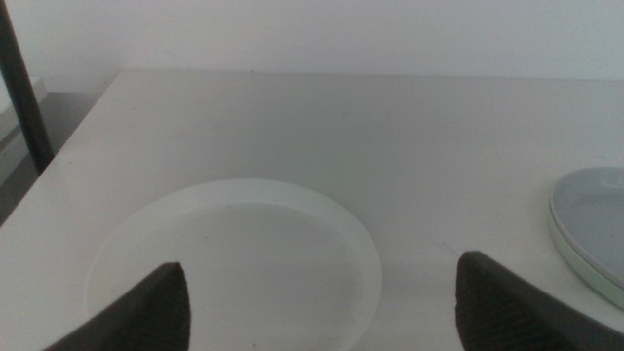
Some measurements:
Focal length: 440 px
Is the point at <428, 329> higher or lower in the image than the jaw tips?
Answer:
Lower.
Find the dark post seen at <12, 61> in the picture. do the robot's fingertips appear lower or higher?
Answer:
Lower.
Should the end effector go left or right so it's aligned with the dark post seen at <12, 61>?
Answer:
Left.
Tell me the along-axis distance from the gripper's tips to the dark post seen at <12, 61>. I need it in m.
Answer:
Roughly 0.278 meters.
